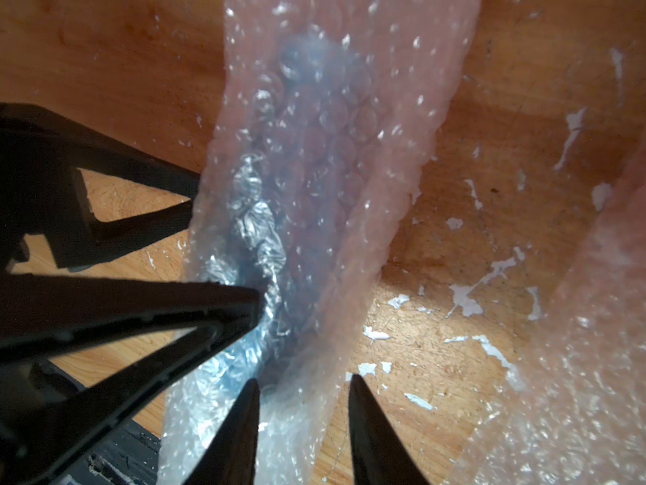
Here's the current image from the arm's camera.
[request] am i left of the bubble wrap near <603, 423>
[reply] Yes.
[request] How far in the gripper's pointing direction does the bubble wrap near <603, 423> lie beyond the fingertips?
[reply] 1.0 cm.
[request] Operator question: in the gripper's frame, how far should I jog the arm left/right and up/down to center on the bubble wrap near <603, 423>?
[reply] Right 12.8 cm and down 3.2 cm.
